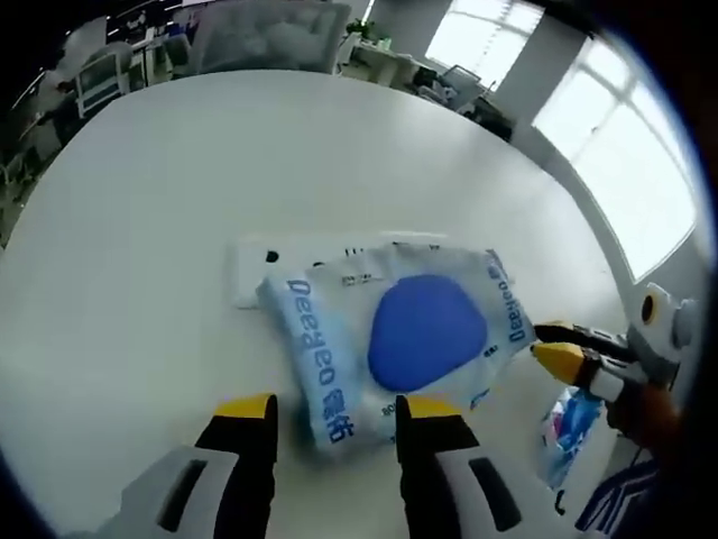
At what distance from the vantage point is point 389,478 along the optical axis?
0.117 m

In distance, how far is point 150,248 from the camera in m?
0.144

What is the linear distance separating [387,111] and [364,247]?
301 mm

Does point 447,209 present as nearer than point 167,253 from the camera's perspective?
No

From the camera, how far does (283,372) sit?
13.5cm

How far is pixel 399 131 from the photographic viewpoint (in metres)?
0.292

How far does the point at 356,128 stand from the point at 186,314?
0.291 meters

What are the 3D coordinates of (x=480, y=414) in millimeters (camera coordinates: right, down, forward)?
(103, 104, 147)

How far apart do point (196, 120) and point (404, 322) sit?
0.369 meters

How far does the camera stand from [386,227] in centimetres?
20.0

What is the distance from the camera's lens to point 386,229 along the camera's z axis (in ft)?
0.654

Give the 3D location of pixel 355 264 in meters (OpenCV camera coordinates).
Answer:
(0.003, -0.013, 0.158)

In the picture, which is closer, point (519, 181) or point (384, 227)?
point (384, 227)

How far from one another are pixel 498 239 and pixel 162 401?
0.350 m

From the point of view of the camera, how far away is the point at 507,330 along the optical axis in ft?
0.538

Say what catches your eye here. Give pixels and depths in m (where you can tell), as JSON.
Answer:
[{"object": "blue-and-white pouch", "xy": [398, 331], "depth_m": 0.141}, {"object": "white table", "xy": [135, 212]}]

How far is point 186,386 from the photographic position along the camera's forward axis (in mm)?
115
